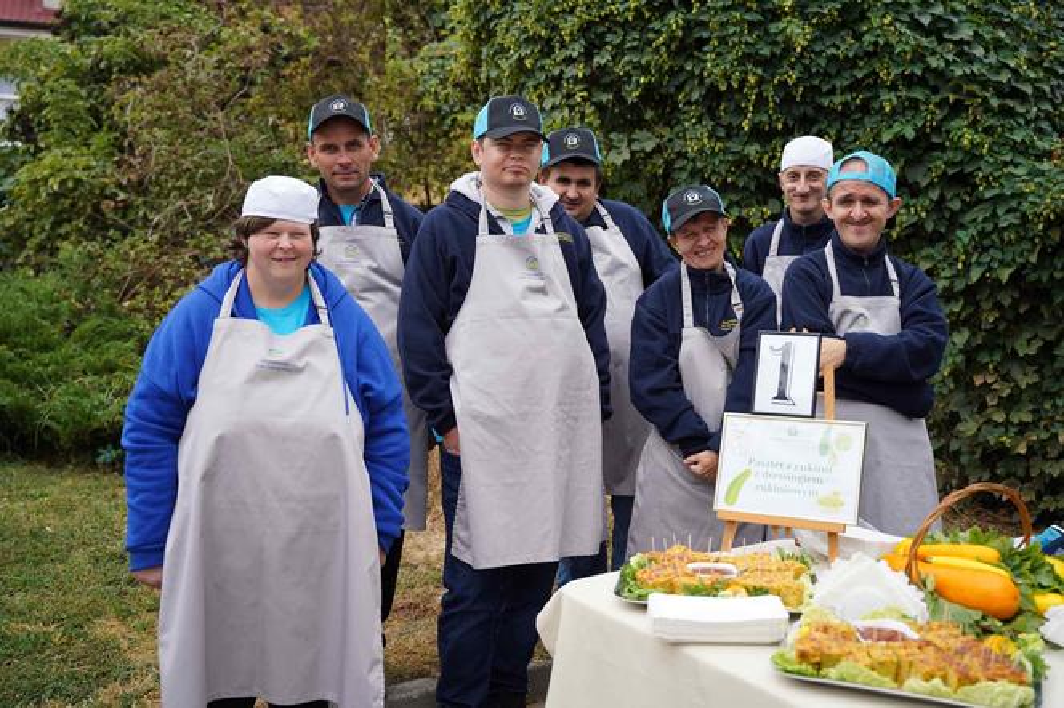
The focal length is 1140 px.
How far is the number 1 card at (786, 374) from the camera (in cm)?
363.3
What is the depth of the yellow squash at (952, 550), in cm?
295.7
